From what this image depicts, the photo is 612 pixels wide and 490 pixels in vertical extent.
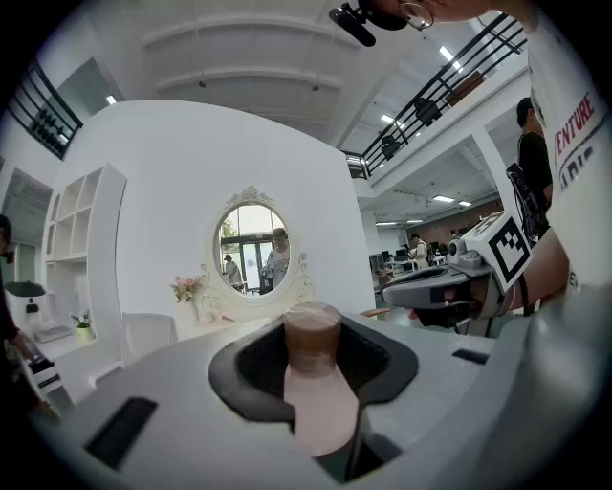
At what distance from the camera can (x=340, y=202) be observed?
1098 millimetres

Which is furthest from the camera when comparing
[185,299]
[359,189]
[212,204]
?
[359,189]

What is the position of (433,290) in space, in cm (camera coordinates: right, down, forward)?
(14.2, 5.2, 12.8)

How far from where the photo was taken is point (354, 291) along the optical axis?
1002 millimetres

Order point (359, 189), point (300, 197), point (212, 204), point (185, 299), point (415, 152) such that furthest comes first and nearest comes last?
point (359, 189), point (415, 152), point (300, 197), point (212, 204), point (185, 299)

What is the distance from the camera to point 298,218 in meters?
0.941

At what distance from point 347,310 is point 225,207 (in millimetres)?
1066

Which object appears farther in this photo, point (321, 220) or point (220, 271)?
point (321, 220)

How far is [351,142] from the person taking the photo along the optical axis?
398.4 centimetres

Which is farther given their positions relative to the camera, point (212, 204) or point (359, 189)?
point (359, 189)

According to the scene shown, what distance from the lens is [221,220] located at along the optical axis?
31.46 inches

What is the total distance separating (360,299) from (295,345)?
1084mm

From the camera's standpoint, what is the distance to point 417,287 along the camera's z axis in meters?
0.142

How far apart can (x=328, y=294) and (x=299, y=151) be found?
1111 mm

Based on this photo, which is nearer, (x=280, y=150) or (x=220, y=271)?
(x=220, y=271)

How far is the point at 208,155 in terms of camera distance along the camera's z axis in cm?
81.8

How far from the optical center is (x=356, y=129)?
386.6 centimetres

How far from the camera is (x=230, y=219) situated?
33.02 inches

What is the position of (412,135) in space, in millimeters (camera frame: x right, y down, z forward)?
(2116, -2188, 2113)

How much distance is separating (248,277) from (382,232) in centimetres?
552.7

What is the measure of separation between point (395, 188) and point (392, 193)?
0.353 meters

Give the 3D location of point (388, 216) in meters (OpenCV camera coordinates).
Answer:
(3.077, -1.032, 5.008)

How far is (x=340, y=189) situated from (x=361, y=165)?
10.480 feet
